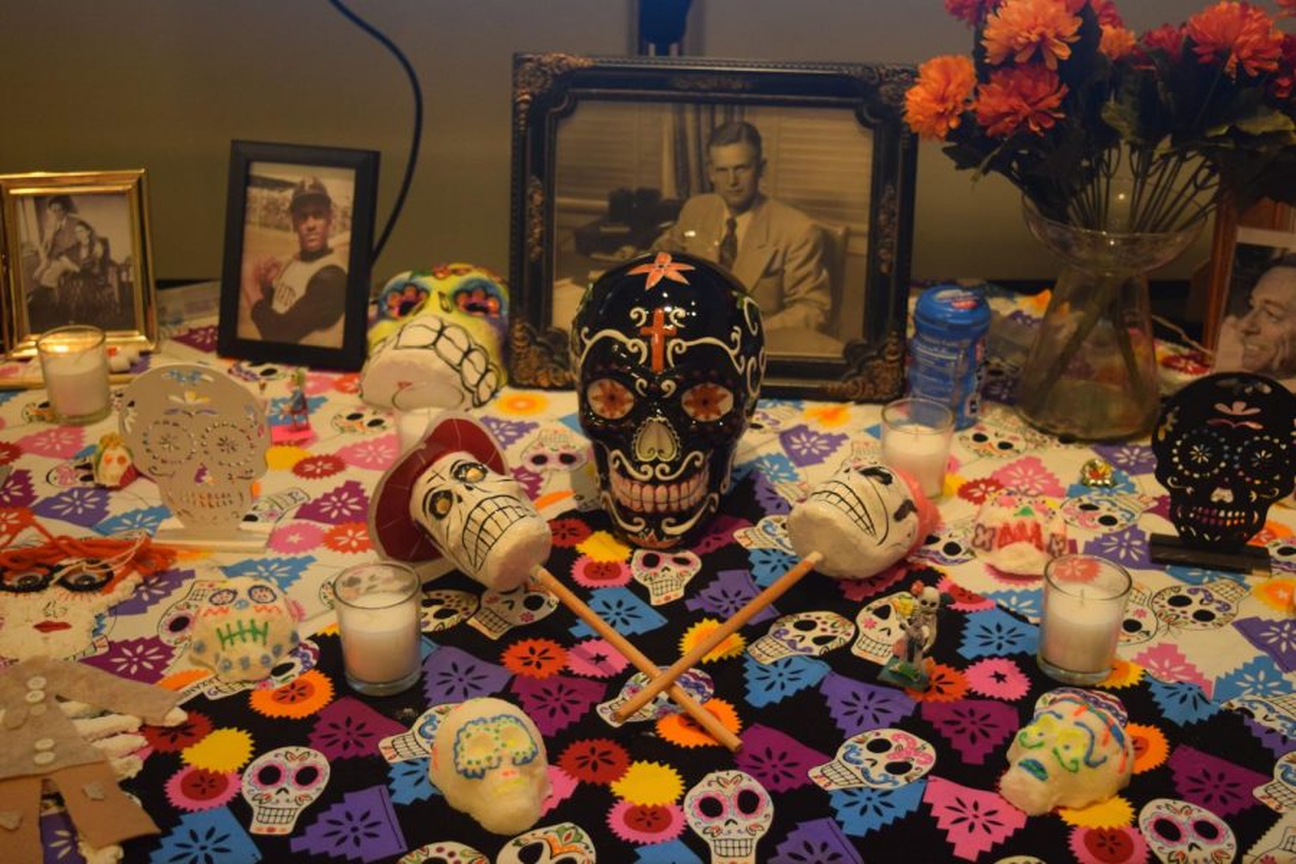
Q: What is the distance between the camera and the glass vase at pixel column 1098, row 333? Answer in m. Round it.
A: Judging by eye, the glass vase at pixel column 1098, row 333 is 1.6 m from the camera.
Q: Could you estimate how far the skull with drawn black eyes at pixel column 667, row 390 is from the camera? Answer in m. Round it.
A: Along the camera's viewing axis, the skull with drawn black eyes at pixel column 667, row 390 is 1.4 m out.
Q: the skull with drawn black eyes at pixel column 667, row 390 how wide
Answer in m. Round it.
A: To grasp the skull with drawn black eyes at pixel column 667, row 390, the gripper must open about 0.1 m.
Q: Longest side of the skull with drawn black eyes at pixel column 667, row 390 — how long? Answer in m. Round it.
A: In the real world, the longest dimension of the skull with drawn black eyes at pixel column 667, row 390 is about 0.2 m.
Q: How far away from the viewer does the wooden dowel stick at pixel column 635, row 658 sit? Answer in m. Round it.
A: Seen from the camera, the wooden dowel stick at pixel column 635, row 658 lies at a depth of 1.3 m.
